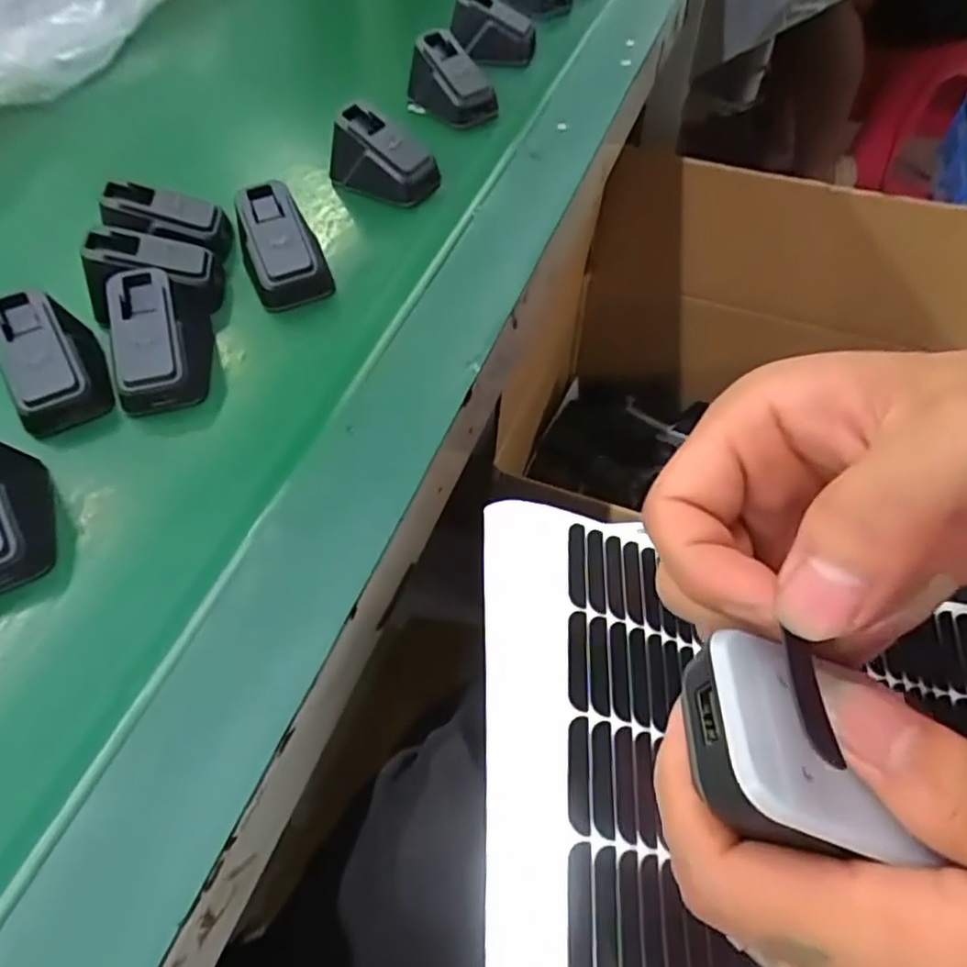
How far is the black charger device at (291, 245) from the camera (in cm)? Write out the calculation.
Edge pixels: (255, 186), (303, 305)
True span ≈ 7.4 cm
Span in the image = √((303 - 255)² + (305 - 186)²) = 128 px
Focal length ≈ 650 px
Depth = focal length × true span / span in the image = 650 × 7.4 / 128 = 37.6 cm
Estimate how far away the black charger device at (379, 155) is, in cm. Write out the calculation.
Edge pixels: (332, 138), (440, 177)
True span ≈ 7.5 cm
Span in the image = √((440 - 332)² + (177 - 138)²) = 115 px
Depth = focal length × true span / span in the image = 650 × 7.5 / 115 = 42.4 cm
